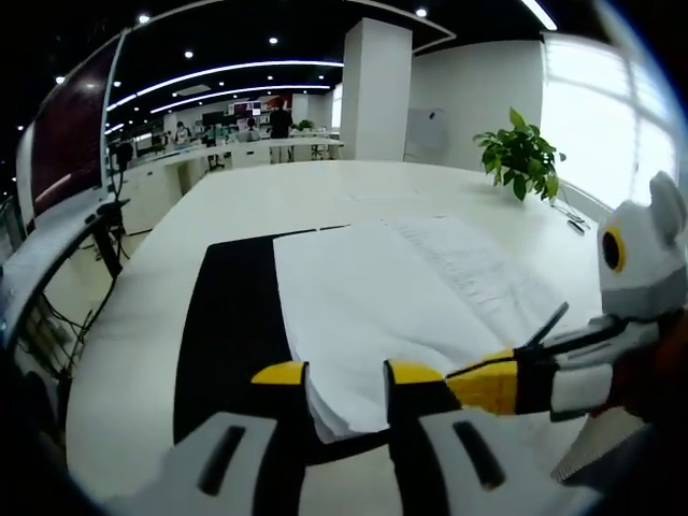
Estimate the camera's range to the spot at pixel (194, 167). Measure in feet.
Answer:
8.2 ft
Determine the distance from the spot at pixel (401, 312) to the spot at pixel (338, 88). Measure in feet.
Answer:
23.7 ft
From where this photo was taken, how far away is the spot at pixel (368, 252)? Measure in feet.
Answer:
1.0 ft
Quick one: depth of the spot at pixel (358, 90)? Measure in feet.
Answer:
7.1 ft
Taking depth into account, what's the distance between the spot at pixel (368, 252) and the spot at pixel (332, 106)? Measure in feet.
Answer:
23.7 ft
Find the distance between the spot at pixel (332, 106) and the camera. Measure in feet.
Answer:
19.1 ft
Estimate depth: the spot at pixel (493, 113). Measure in feet.
Answer:
6.0 ft
The spot at pixel (338, 88) — depth? Measure in feet.
Answer:
17.6 ft
